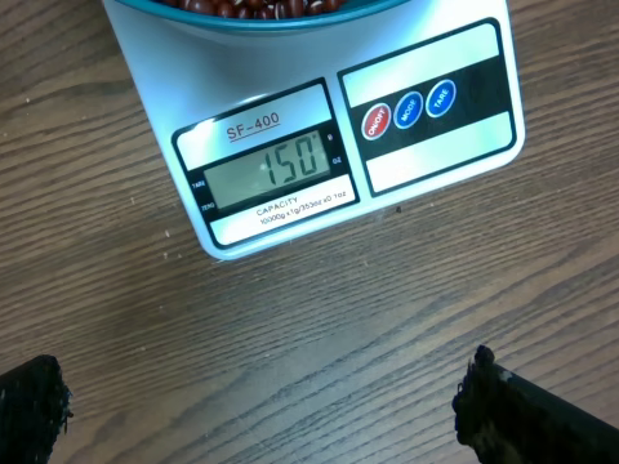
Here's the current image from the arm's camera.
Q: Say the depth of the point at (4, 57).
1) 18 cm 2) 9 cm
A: 1)
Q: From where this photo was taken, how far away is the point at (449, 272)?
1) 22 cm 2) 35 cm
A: 1)
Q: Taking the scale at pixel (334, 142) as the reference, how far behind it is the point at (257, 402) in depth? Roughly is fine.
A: 4 cm
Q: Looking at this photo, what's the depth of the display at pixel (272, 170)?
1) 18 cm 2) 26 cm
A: 1)
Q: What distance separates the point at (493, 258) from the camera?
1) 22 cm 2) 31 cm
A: 1)
